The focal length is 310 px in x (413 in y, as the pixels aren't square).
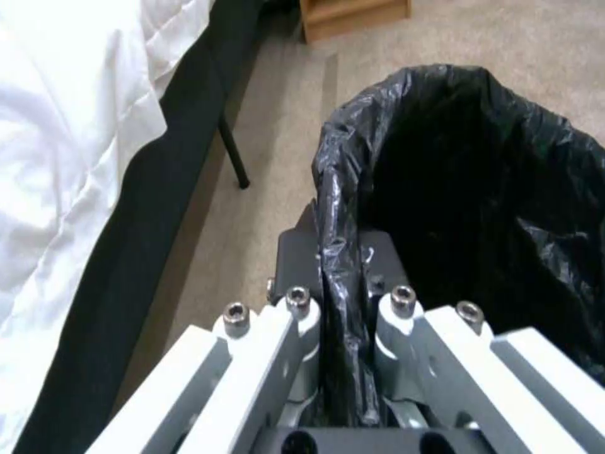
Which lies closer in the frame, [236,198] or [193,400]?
[193,400]

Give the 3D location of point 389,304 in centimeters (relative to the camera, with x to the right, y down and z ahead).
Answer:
(2.5, 1.7, 8.6)

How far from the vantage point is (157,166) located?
431 millimetres

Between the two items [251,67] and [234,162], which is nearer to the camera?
[234,162]

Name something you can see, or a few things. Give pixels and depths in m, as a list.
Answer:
- trash bin [479,189]: 0.190 m

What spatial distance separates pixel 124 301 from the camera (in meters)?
0.354

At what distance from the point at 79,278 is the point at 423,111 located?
0.945ft

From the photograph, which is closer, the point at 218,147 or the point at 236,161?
the point at 236,161

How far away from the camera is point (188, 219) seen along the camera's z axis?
806 mm

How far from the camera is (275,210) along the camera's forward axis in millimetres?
740

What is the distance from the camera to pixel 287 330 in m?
0.078

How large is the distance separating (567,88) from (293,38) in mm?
928

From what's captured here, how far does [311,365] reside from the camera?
0.089m

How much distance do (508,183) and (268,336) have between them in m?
0.176

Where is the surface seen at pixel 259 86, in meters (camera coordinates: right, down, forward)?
(-0.152, -0.374, 1.118)

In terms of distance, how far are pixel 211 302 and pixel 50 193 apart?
421 millimetres

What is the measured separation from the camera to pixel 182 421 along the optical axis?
0.217 feet

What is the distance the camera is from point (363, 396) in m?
0.084
